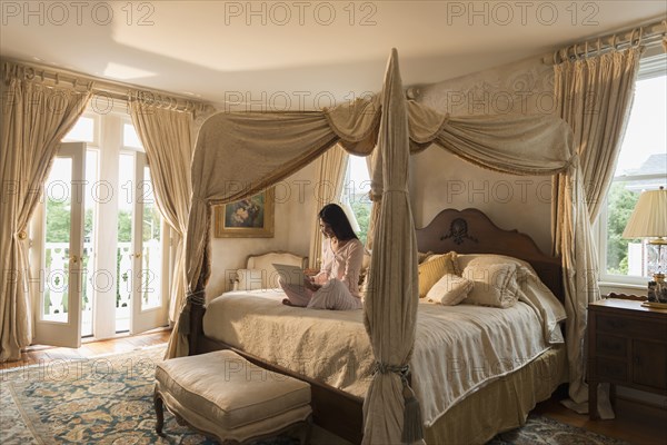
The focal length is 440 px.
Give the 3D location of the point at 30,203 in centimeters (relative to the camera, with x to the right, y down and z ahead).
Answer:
(-308, -20, 450)

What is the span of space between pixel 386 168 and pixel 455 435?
1504 millimetres

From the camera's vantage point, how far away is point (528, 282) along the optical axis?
357cm

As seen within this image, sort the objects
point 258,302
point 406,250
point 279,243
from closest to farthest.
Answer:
point 406,250 < point 258,302 < point 279,243

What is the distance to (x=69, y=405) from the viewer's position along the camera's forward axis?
3.26 meters

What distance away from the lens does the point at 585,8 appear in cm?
326

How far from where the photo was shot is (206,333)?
338 centimetres

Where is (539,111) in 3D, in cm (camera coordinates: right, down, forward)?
(192, -103, 412)

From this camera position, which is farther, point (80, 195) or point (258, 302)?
point (80, 195)

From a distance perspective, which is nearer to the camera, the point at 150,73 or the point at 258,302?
the point at 258,302

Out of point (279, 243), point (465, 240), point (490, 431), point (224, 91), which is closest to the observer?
point (490, 431)

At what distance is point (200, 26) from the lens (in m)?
3.62

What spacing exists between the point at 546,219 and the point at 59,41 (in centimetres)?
465

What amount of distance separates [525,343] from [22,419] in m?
3.49

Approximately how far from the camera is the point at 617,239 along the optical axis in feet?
12.2

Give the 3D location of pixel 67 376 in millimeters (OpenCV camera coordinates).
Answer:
(-2340, 1353, 3885)

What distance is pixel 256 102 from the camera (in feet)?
19.1

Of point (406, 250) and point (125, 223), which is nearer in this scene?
point (406, 250)

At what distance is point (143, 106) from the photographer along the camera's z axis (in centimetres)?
525

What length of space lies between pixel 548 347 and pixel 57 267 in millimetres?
5037

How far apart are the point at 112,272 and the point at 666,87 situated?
587 cm

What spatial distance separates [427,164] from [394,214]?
117 inches

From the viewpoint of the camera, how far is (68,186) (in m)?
4.85
